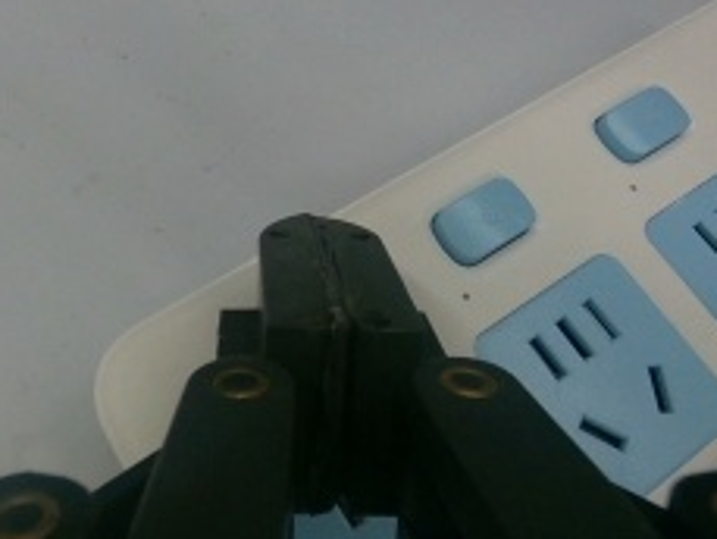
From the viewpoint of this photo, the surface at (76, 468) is 12.3 cm away.
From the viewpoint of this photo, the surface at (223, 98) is 15.9 cm away.
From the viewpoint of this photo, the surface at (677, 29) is 15.5 cm away.
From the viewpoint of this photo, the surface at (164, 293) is 13.9 cm away.
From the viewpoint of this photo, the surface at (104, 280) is 13.7 cm away.
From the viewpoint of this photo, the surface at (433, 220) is 12.4 cm away.
